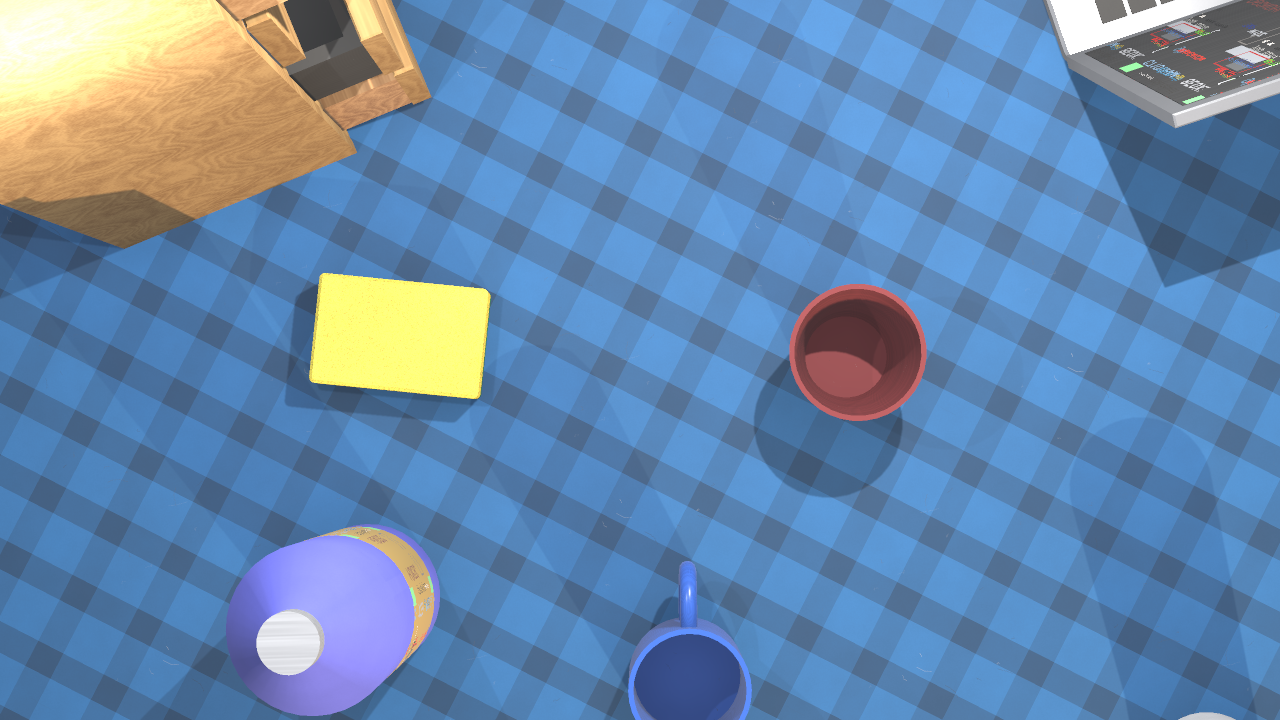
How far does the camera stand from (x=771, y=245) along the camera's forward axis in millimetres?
1372

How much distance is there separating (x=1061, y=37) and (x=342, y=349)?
477 millimetres

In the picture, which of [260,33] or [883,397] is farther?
[883,397]

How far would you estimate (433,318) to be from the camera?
4.396 feet

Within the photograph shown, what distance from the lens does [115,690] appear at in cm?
136.2

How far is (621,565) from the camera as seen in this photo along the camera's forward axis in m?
1.365

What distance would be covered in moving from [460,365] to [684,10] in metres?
0.260

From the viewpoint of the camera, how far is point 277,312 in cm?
137.0

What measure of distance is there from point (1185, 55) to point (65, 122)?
0.638 metres

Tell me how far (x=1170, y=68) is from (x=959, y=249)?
17.9 cm

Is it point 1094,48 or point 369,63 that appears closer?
point 369,63

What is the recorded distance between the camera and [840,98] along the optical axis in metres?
1.375

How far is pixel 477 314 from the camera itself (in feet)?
4.396

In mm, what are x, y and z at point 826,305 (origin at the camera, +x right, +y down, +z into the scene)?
(110, -32, 1316)

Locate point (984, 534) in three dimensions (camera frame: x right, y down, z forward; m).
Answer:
(0.211, 0.107, 1.366)

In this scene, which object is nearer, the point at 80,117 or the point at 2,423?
the point at 80,117

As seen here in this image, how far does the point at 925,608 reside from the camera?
1364mm
